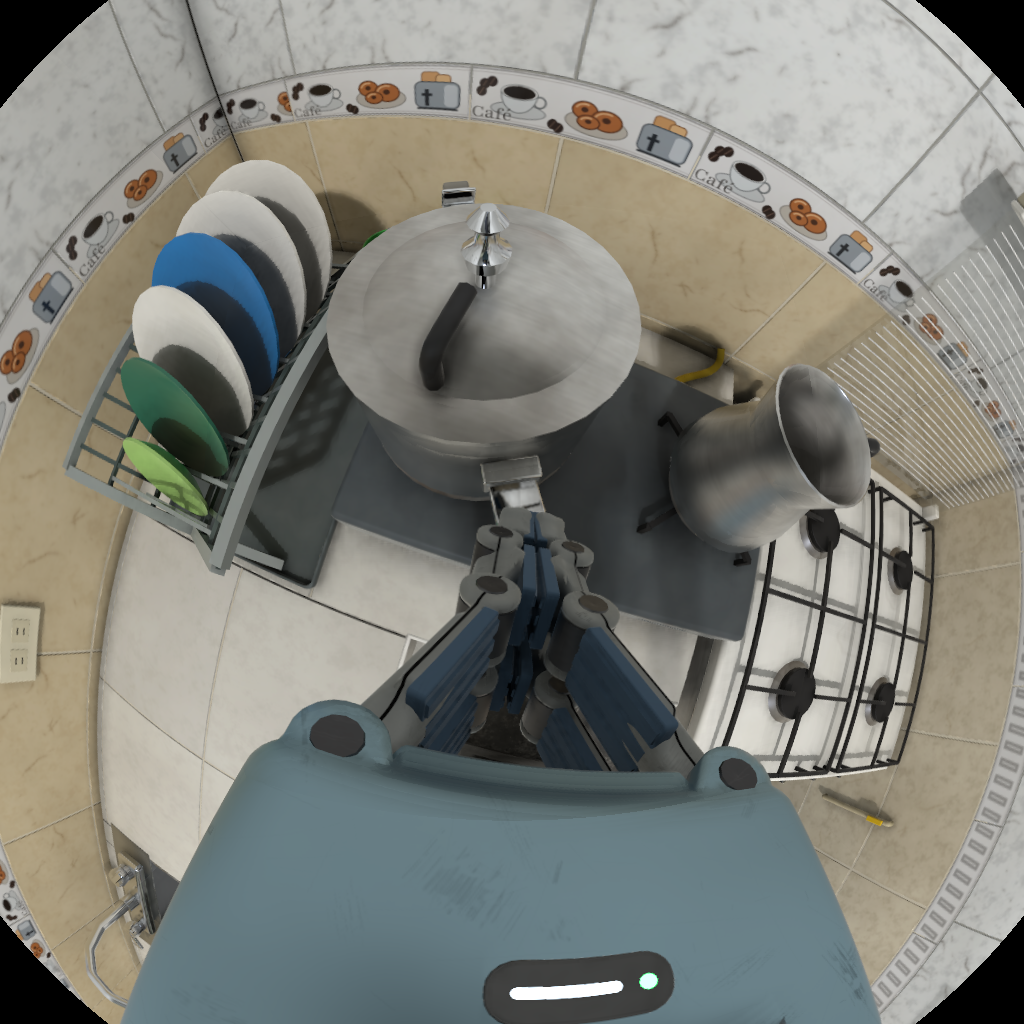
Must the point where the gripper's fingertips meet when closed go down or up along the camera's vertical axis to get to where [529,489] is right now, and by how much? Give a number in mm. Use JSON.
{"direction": "up", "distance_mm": 40}

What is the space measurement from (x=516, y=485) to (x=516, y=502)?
0.012 meters

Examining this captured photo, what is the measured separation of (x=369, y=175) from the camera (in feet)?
1.222

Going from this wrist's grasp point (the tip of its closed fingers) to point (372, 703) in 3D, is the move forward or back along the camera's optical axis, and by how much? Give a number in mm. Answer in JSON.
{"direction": "back", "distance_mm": 89}

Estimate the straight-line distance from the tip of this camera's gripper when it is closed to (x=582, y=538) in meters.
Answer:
0.234

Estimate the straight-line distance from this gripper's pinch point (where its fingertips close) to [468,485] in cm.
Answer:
15.1

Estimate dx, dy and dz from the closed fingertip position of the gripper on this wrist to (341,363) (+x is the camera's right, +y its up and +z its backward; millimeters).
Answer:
(-101, 112, -54)

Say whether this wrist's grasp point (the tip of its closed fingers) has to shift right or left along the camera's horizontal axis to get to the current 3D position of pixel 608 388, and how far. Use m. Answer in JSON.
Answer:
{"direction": "right", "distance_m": 0.051}

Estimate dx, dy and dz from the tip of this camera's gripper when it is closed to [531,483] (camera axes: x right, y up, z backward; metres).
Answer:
(0.009, 0.044, -0.089)

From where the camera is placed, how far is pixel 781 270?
341mm

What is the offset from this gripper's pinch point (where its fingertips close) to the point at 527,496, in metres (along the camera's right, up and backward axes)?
(0.006, 0.036, -0.084)

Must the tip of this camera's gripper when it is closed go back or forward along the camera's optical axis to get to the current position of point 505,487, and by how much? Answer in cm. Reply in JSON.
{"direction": "forward", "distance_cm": 8.7}

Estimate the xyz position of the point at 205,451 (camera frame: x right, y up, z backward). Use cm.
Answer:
(-30.2, 6.0, -30.2)

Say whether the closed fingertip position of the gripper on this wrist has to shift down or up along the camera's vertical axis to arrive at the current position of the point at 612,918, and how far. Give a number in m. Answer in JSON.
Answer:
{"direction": "down", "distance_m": 0.016}

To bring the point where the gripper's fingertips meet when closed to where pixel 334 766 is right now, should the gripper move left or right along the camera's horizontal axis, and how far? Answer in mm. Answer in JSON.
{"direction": "left", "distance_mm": 25}

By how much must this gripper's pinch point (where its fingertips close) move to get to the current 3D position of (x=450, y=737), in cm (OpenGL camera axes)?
(-1.7, -2.5, 6.6)

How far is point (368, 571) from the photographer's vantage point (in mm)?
434

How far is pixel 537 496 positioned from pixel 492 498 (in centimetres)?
2.6

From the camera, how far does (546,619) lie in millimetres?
100

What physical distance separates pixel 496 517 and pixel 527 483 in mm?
30
